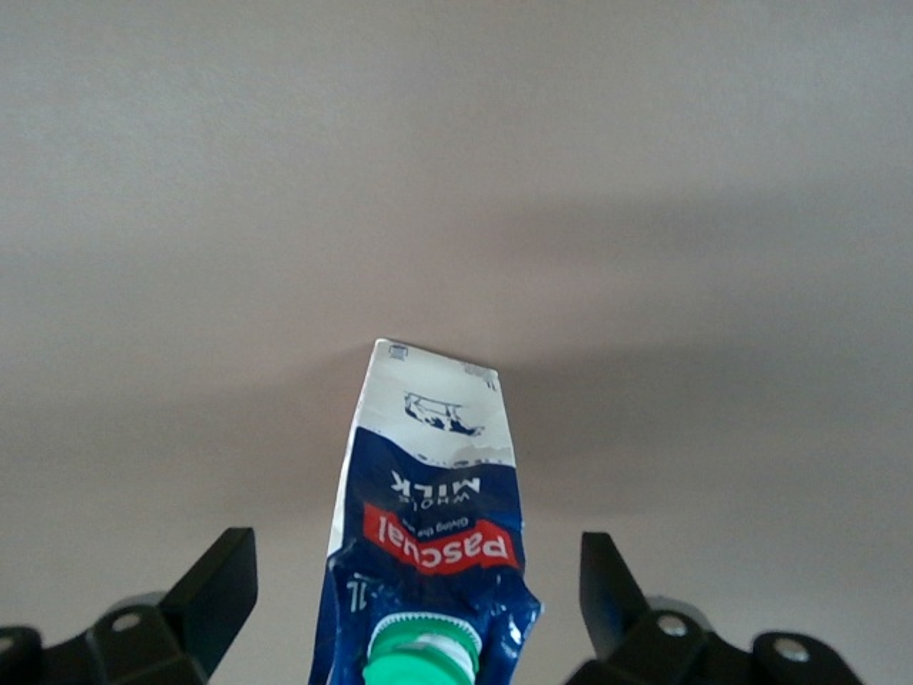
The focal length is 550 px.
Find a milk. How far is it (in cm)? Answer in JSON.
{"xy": [430, 487], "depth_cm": 20.2}
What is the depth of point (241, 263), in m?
0.308
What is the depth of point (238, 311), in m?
0.317
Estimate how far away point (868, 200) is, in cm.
30.4
